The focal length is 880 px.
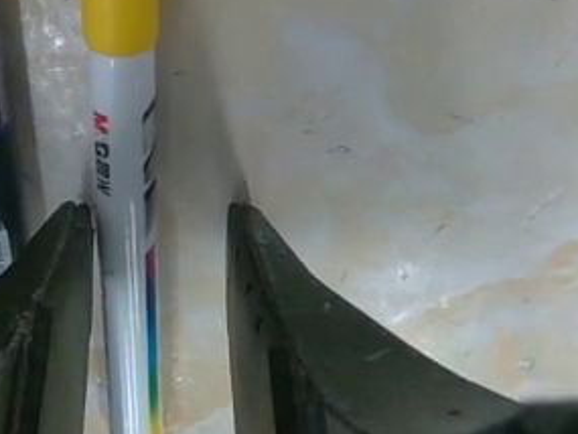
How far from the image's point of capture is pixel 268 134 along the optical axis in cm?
14.1

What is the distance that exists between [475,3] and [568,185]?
36 mm

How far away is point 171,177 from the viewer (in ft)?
0.482

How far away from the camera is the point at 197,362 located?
17.5 centimetres

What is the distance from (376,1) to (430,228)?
0.139 ft

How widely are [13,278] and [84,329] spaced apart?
28 millimetres

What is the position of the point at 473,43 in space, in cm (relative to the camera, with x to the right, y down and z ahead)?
(2.6, -2.5, 13.0)

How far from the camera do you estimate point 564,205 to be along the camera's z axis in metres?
0.147

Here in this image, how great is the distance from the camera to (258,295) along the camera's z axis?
0.368 ft

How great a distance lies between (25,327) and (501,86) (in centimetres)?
7.9

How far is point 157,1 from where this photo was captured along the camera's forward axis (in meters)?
0.120

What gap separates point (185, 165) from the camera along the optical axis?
145 mm

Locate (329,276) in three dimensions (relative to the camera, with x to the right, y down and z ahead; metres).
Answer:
(0.006, 0.010, 0.159)

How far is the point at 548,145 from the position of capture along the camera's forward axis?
0.459 feet

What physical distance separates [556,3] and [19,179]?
0.088 meters

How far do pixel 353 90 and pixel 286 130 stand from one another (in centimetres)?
1.3

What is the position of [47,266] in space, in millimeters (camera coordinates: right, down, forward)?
(-31, 6, 111)

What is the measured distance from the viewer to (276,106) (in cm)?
13.8
